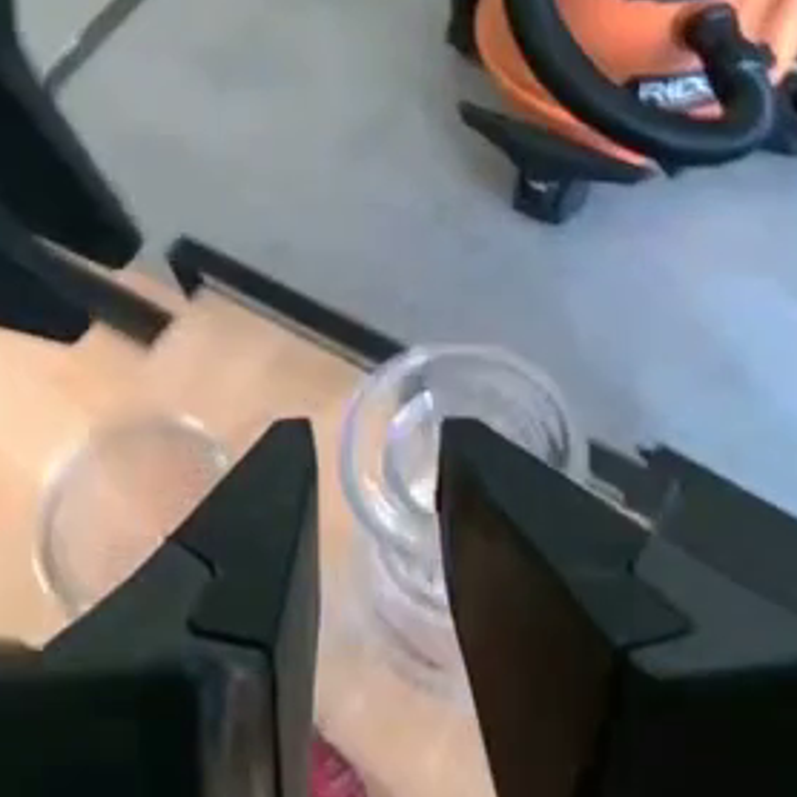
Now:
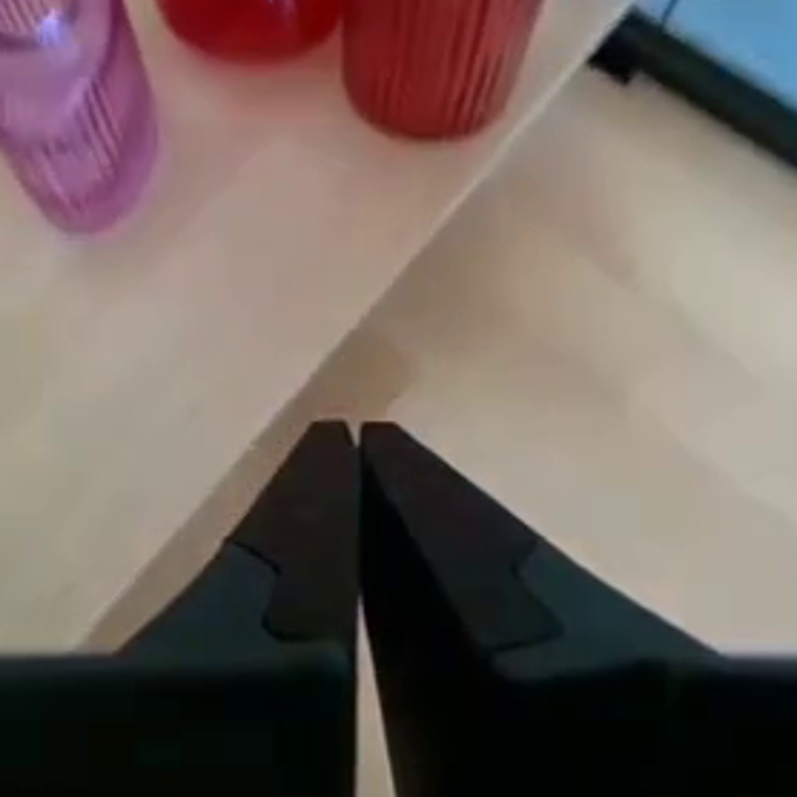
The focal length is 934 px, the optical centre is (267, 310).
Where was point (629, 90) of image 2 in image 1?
hidden
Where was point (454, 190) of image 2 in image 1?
out of view
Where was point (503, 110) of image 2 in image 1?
out of view
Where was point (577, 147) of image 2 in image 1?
hidden
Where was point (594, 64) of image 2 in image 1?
hidden
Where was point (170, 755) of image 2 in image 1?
on the gripper
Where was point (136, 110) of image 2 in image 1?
out of view
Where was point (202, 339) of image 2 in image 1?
out of view
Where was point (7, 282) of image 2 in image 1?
out of view
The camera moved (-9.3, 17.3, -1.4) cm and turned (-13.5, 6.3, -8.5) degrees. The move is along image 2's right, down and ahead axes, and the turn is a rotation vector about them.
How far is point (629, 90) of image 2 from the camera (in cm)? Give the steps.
Same point in image 1: hidden, so can't triangulate
Depth by eye ≈ 47.4 cm
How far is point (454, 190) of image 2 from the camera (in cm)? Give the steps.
Same point in image 1: out of view, so can't triangulate
Depth by eye ≈ 30.4 cm
